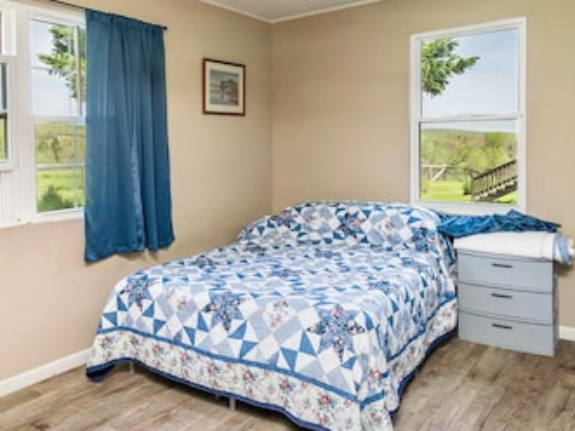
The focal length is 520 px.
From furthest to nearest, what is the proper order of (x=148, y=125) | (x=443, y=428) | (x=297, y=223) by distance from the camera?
(x=297, y=223), (x=148, y=125), (x=443, y=428)

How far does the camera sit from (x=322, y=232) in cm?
410

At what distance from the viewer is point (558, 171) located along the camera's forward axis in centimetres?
381

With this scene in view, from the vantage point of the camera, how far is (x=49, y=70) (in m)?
3.00

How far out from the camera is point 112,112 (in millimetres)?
3231

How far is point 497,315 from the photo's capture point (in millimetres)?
3700

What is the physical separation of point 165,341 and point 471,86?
2.92 m

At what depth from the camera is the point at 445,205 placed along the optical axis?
428cm

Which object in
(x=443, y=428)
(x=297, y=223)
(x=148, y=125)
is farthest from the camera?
(x=297, y=223)

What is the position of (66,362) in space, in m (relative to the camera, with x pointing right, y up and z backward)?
(-1.38, -0.90, -3.22)

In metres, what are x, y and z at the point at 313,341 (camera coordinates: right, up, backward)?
(0.10, -0.56, -2.47)

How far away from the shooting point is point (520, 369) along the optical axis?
3.40 meters

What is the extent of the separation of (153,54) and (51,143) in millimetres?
982

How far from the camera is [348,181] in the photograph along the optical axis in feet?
15.2

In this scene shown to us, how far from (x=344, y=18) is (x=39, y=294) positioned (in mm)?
3280

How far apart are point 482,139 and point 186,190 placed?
7.45 ft

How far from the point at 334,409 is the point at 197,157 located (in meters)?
2.31

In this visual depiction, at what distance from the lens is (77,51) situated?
3.13 m

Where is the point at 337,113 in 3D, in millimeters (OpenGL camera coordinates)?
(426, 906, -4627)

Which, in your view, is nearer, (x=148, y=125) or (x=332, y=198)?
(x=148, y=125)

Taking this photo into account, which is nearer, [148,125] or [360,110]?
[148,125]

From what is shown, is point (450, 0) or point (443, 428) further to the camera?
point (450, 0)

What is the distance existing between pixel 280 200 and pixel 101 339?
2.44 metres
